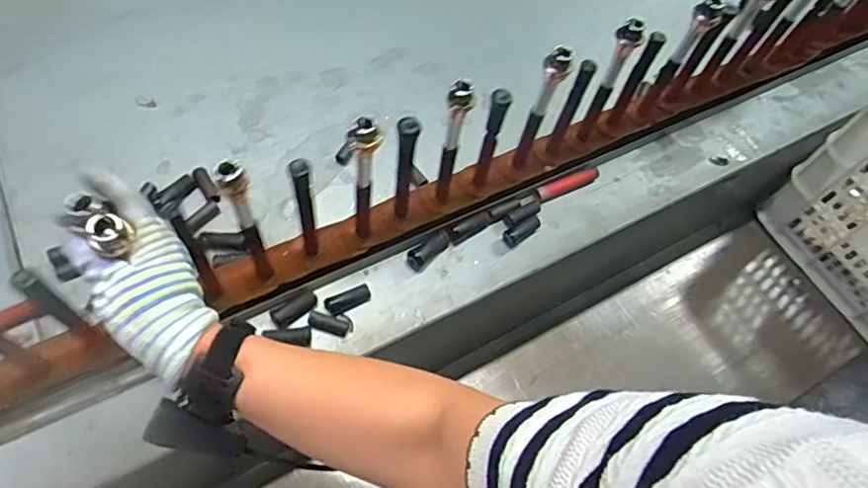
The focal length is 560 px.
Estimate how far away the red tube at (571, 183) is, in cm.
70.0
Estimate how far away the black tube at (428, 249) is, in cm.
62.9
